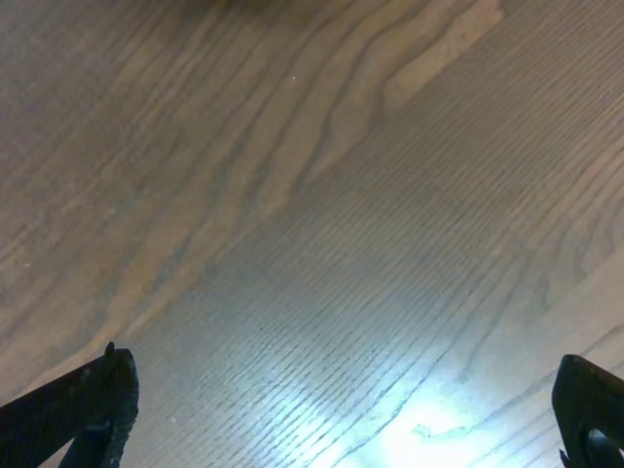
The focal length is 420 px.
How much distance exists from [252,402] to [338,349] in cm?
6.8

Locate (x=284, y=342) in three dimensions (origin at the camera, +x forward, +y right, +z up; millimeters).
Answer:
(285, -18, -73)

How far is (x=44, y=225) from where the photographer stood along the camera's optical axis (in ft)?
0.903

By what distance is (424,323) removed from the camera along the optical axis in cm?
28.5

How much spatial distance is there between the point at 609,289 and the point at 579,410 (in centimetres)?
25.8

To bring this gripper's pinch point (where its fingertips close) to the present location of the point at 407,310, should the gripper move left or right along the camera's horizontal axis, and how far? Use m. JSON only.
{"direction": "right", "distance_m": 0.058}

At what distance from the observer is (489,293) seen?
0.283 metres

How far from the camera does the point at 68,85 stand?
0.873 ft

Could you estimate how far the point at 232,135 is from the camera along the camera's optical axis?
0.271 m

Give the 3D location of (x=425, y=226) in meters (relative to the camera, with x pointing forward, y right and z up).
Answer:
(0.278, 0.077, 0.005)

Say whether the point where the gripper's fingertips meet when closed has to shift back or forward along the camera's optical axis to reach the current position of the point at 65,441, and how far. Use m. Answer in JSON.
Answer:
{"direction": "back", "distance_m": 0.017}

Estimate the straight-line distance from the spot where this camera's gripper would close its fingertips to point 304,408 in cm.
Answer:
21.3

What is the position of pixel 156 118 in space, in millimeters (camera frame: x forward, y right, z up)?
(269, -96, 72)

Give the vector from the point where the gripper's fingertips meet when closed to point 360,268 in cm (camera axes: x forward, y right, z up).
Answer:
(18.6, 2.6, 1.1)

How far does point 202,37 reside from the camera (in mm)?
264

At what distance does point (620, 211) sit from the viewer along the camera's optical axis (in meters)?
0.279

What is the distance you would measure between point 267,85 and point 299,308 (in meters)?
0.146

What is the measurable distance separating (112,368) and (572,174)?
29.6 centimetres

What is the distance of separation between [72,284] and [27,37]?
15.1 cm

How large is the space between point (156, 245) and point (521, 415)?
0.281 m

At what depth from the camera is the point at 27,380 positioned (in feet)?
0.939

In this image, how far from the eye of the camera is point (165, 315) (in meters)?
0.282

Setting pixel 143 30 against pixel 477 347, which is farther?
pixel 477 347
